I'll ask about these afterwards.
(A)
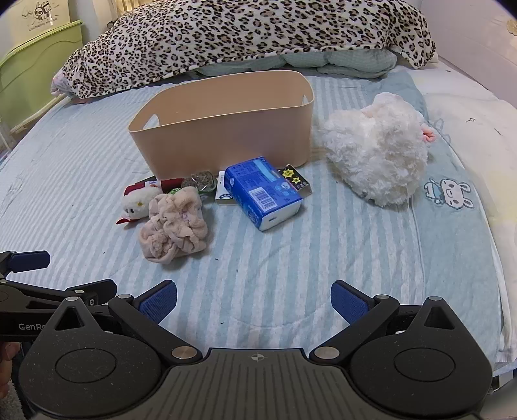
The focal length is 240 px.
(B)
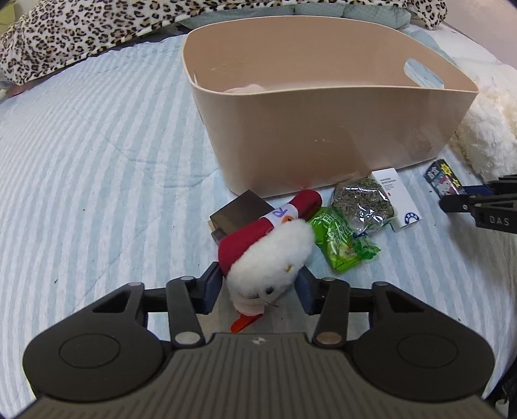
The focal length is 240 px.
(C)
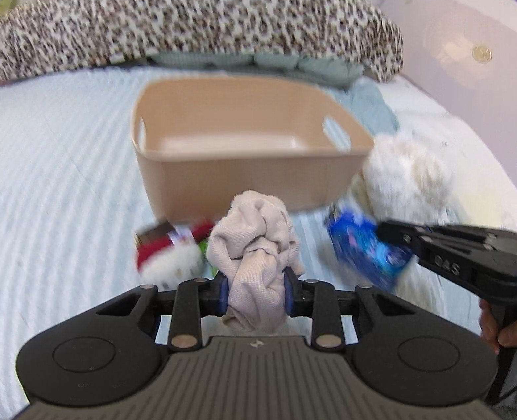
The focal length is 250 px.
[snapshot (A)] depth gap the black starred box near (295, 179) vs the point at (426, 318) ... 28 cm
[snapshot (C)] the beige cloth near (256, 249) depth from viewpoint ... 13 cm
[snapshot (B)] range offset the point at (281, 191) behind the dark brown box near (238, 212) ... 3 cm
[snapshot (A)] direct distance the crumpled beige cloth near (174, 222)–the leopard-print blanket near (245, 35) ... 66 cm
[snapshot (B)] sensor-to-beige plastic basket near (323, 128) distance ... 15 cm
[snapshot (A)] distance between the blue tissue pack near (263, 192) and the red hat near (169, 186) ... 15 cm
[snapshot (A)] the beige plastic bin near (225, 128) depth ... 32 cm
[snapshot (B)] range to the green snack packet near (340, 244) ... 17 cm
